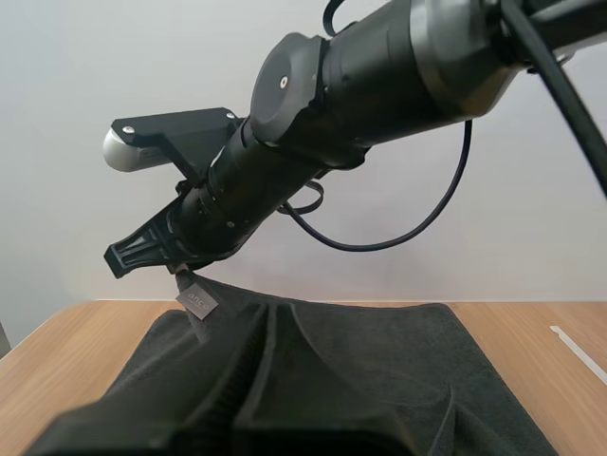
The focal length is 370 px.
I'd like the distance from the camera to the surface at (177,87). I'd estimate 41.8 cm.
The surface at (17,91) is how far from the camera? The camera is 42.3 cm from the surface at (17,91).
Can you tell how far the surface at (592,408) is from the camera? 34.7 cm from the camera.
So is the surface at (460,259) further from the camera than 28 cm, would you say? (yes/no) yes
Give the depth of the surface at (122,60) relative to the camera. Looks like 40.7 cm.
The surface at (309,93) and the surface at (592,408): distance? ~39.5 cm
